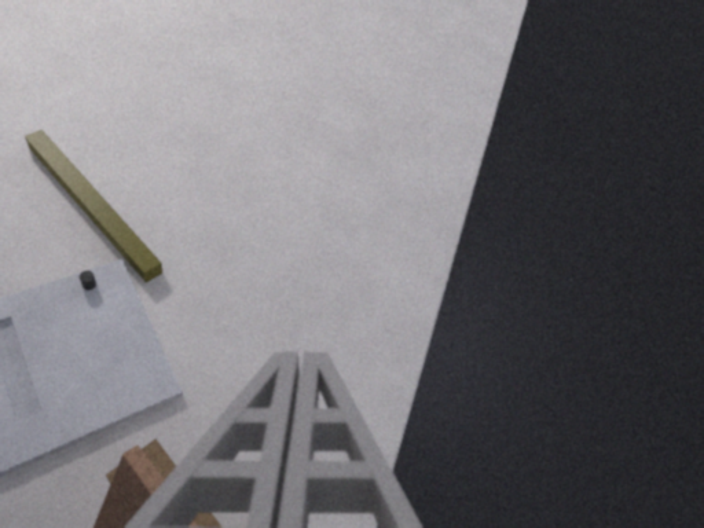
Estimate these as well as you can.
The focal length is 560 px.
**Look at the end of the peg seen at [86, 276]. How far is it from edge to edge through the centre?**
Approx. 13 mm.

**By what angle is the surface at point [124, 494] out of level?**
Approx. 69 degrees.

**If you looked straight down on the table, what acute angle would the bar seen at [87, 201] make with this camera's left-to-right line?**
Approx. 45 degrees.

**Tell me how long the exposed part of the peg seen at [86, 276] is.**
Approx. 15 mm.

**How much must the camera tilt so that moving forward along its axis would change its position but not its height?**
Approx. 54 degrees.

